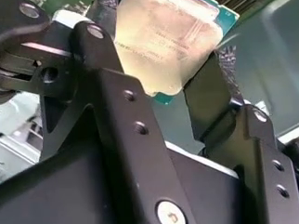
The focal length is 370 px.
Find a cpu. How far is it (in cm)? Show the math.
Pixel: (168, 35)
Endpoints: (116, 8), (205, 61)
Size in the image = √((205 - 116)² + (61 - 8)²) = 104 px
Actual size ≈ 4.2 cm
Distance from the camera = focal length · actual size / size in the image = 370 · 4.2 / 104 = 14.9 cm
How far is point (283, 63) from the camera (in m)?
0.28
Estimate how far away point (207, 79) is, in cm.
14.6
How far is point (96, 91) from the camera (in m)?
0.09
